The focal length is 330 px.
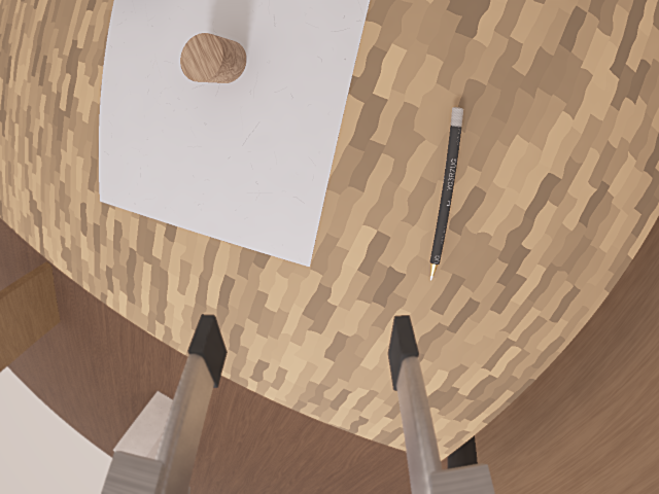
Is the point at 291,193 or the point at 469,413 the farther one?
the point at 469,413

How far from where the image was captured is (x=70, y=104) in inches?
11.43

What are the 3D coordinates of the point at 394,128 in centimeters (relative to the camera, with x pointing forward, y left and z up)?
(24.5, -5.1, 9.2)

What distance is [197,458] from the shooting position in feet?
7.216

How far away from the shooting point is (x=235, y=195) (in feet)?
0.966

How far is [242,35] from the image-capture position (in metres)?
0.234

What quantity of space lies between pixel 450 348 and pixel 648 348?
0.240m

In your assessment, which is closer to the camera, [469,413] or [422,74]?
[422,74]

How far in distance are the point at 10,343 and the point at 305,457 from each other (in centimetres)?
206.3

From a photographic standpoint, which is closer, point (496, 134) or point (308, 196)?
point (496, 134)

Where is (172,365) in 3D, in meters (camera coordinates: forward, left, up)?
(1.697, 0.905, -0.685)

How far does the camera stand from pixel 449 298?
294 mm

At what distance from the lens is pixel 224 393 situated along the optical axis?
168.7 centimetres

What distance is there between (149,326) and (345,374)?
10.53 inches

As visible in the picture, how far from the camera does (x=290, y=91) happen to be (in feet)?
0.812

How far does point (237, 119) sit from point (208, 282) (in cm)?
17.5

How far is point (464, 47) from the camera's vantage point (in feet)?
0.680
